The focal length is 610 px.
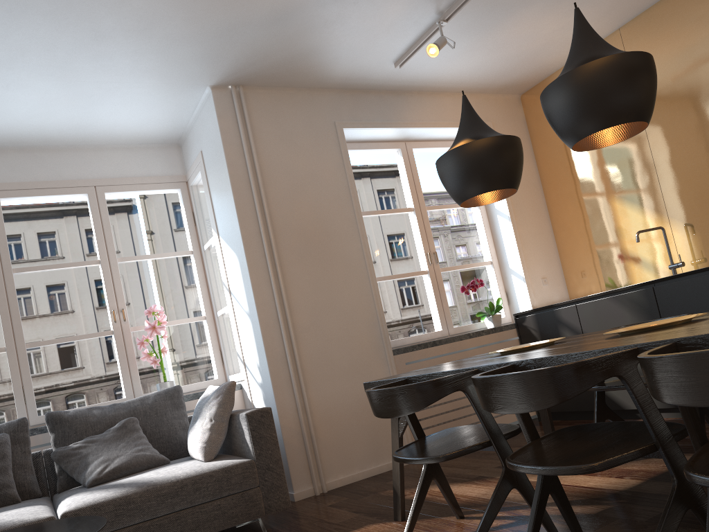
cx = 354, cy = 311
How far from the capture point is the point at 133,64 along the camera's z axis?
364 cm

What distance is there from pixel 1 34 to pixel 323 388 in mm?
2692

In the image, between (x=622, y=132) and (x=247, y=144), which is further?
(x=247, y=144)

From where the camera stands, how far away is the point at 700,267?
431 cm

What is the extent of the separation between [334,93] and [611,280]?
2.65 meters

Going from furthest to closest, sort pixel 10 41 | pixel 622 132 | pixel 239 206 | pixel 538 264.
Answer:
pixel 538 264, pixel 239 206, pixel 10 41, pixel 622 132

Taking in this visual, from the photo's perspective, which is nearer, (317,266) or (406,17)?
(406,17)

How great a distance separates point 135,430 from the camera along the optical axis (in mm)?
3673

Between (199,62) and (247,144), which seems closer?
(199,62)

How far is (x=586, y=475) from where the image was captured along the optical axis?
302 cm

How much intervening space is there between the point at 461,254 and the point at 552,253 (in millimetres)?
55325

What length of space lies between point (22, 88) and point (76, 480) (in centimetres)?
231

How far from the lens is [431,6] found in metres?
3.72

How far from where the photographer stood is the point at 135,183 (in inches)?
185

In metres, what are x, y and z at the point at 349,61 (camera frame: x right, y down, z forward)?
(-0.04, -1.71, 4.18)

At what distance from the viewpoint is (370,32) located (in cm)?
386

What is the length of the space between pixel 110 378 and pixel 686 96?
182ft

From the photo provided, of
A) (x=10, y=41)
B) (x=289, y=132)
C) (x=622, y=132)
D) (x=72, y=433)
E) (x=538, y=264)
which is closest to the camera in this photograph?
(x=622, y=132)

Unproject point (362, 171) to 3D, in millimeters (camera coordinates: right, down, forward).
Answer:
(698, -12326, 53693)

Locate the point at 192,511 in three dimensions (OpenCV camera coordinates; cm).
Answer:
(-81, 99, 305)

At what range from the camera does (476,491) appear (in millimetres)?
3174

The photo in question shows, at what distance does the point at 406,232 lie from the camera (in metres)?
53.5

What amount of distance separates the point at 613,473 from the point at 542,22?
305cm
